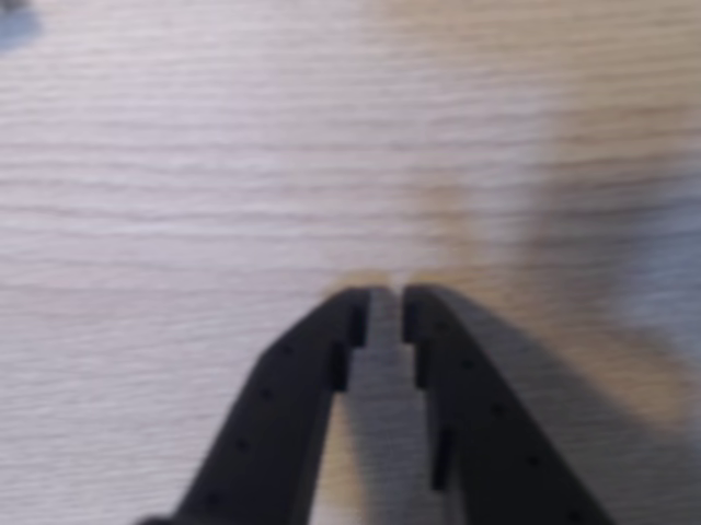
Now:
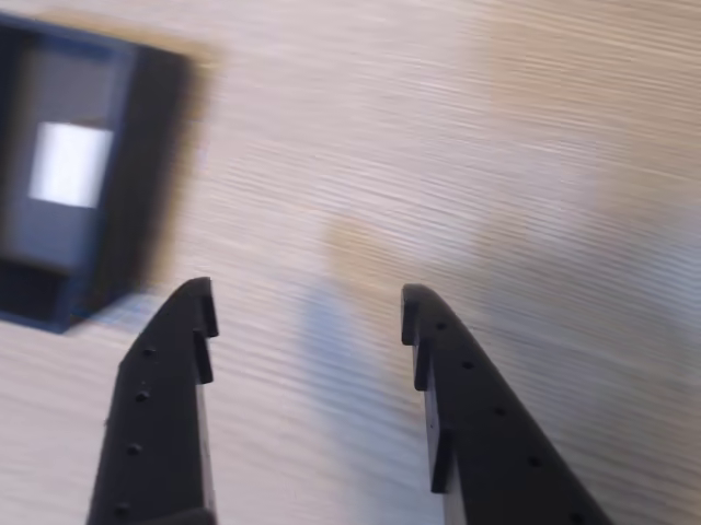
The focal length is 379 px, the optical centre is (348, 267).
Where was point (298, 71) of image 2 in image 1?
out of view
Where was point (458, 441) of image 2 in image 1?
on the gripper
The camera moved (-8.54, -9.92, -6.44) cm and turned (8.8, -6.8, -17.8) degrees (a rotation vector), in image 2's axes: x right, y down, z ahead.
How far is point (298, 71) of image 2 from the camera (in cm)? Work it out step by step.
Match in image 1: out of view, so can't triangulate
Depth by eye ≈ 15.6 cm
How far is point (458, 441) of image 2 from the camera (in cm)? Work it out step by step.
Match in image 1: it moves with the camera, so can't triangulate
Depth by eye ≈ 6.8 cm
